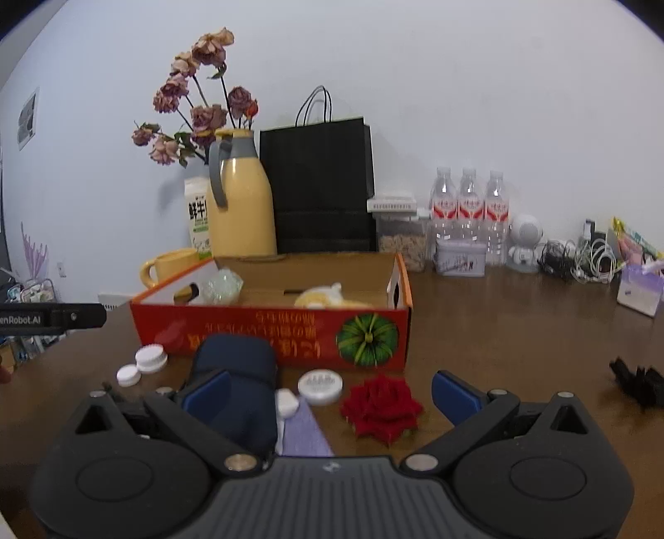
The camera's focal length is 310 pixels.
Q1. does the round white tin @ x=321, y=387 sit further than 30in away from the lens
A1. Nope.

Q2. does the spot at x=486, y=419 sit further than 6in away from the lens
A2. Nope.

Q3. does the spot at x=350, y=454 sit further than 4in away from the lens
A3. Yep.

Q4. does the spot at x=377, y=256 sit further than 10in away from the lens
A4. Yep.

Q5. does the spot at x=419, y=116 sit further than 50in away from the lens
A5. Nope.

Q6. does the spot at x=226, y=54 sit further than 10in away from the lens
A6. Yep.

